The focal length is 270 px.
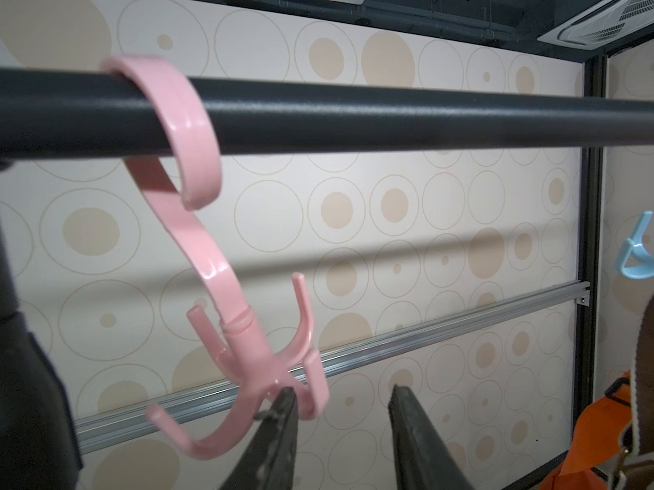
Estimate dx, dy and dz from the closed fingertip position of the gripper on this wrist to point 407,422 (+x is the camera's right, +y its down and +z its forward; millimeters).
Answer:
(15, -5, -22)

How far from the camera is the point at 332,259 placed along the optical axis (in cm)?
46.9

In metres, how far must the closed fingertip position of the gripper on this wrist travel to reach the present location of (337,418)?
0.483

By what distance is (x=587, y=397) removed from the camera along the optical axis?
0.688 meters

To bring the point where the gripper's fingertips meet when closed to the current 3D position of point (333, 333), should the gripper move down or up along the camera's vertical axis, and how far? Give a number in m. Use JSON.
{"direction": "down", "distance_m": 0.097}

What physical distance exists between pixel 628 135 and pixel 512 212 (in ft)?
1.855

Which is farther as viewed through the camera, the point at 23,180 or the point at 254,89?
the point at 23,180

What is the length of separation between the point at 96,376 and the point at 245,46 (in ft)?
1.542

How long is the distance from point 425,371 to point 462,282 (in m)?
0.191

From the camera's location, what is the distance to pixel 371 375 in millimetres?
520

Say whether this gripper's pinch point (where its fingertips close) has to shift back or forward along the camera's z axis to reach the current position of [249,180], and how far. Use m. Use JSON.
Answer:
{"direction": "forward", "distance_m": 0.323}

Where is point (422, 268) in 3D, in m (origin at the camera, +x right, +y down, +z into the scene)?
(0.188, 0.044, 0.526)

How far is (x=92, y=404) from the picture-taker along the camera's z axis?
390 mm

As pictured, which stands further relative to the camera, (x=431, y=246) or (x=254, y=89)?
(x=431, y=246)

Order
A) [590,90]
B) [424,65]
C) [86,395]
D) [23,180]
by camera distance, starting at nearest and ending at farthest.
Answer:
1. [23,180]
2. [86,395]
3. [424,65]
4. [590,90]

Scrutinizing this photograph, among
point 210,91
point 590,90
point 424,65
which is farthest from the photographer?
point 590,90

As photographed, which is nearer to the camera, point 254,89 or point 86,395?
point 254,89

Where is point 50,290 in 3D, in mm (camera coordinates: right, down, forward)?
(-342, 53, 364)

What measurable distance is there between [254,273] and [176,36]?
0.317 metres

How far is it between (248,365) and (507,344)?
2.355ft

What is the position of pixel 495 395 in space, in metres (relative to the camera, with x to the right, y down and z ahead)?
(0.401, 0.334, 0.626)

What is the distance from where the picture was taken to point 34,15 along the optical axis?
33.6cm

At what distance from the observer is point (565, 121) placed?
0.087 metres

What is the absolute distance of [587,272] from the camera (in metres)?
0.651

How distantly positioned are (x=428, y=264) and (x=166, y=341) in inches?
17.90

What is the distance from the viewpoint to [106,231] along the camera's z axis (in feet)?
1.230

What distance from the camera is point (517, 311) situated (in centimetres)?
58.7
